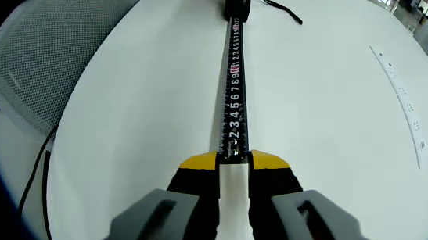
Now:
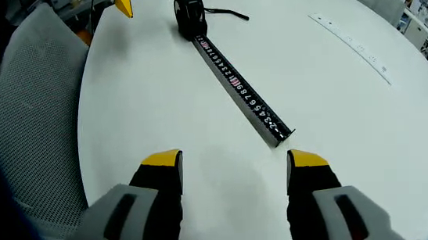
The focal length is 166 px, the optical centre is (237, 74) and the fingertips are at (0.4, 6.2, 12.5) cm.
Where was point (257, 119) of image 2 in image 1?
[222, 116]
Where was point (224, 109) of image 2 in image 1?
[208, 93]
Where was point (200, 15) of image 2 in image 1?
out of view
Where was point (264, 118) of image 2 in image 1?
[232, 120]
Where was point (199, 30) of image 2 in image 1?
[239, 12]
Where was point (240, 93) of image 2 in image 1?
[230, 82]
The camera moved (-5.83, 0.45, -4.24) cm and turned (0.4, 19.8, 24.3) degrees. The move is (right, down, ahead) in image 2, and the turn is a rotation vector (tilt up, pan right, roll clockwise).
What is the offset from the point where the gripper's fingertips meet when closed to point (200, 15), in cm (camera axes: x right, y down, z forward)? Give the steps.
In image 1: out of view, so can't triangulate
Estimated depth ≈ 28.8 cm
Right of the camera ≈ -6.8 cm
Down from the camera ≈ -11.0 cm
From the fingertips = (right, down, depth) - fingertips = (-6.8, -11.0, 28.8) - (0.4, 6.2, 12.5) = (-7.2, -17.2, 16.3) cm
Between the fingers? no
